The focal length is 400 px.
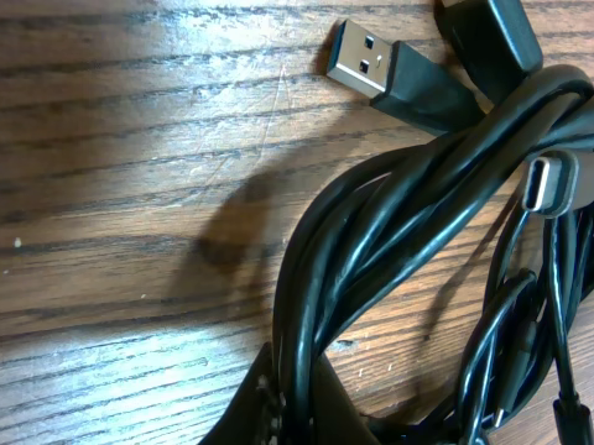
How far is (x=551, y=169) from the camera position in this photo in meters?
0.083

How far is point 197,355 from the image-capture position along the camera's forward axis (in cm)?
10.2

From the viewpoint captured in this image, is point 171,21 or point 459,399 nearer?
point 171,21

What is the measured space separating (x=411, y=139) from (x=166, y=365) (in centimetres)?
8.6

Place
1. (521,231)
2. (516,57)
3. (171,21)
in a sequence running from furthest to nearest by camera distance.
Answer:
(521,231)
(516,57)
(171,21)

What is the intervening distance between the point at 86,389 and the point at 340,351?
0.233 ft

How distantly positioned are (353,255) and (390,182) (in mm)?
17

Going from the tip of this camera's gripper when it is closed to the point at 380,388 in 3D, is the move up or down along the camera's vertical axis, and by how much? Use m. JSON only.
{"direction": "down", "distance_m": 0.025}

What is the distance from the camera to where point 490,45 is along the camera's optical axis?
0.096 m

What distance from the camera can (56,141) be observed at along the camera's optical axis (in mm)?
72

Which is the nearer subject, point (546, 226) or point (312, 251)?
point (312, 251)

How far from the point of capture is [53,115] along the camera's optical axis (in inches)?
2.76

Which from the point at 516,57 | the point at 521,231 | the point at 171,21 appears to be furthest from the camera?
the point at 521,231

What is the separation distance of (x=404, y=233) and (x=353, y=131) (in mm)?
30

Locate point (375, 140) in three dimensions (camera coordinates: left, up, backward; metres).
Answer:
(-0.020, 0.021, -0.102)

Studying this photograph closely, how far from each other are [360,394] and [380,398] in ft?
0.035

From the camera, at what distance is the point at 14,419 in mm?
87

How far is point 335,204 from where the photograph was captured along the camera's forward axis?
87mm

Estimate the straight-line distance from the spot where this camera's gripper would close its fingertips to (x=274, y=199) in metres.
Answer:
0.040

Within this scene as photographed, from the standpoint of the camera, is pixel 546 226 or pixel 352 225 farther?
pixel 546 226

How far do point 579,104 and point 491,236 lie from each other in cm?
5.5

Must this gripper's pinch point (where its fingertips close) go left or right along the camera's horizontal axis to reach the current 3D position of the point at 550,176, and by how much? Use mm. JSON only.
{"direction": "right", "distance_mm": 53}

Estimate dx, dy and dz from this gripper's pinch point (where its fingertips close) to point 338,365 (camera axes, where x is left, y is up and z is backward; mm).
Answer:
(-13, -12, -33)

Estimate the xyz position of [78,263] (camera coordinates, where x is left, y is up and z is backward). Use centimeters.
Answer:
(4.4, -0.8, -8.1)

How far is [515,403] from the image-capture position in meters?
0.151

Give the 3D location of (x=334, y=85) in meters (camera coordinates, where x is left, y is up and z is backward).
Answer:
(-0.009, 0.031, -0.092)

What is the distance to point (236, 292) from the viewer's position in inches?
3.95
